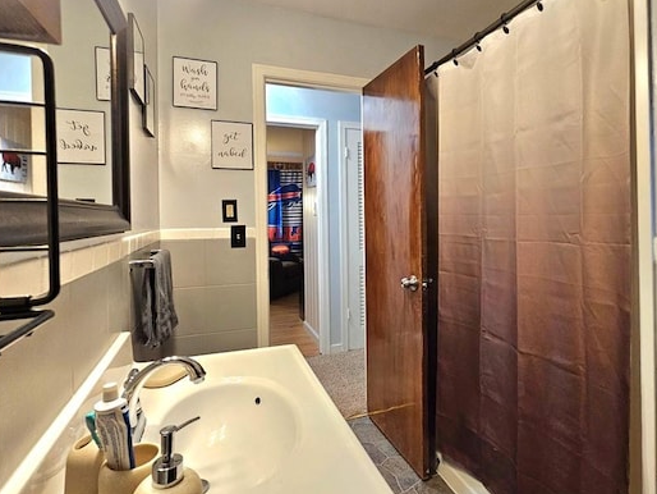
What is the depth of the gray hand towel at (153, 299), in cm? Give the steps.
Edges: (148, 251), (159, 347)
True span ≈ 32.5 cm
Span in pixels = √((159 - 148)² + (347 - 251)²) = 97 px
Focal length ≈ 380 px
Depth = focal length · true span / span in pixels = 380 · 32.5 / 97 = 127.3 cm
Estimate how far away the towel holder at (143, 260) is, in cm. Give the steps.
Edges: (129, 267), (161, 249)
True span ≈ 11.6 cm
Span in pixels = √((161 - 129)² + (267 - 249)²) = 37 px
Depth = focal length · true span / span in pixels = 380 · 11.6 / 37 = 119.1 cm
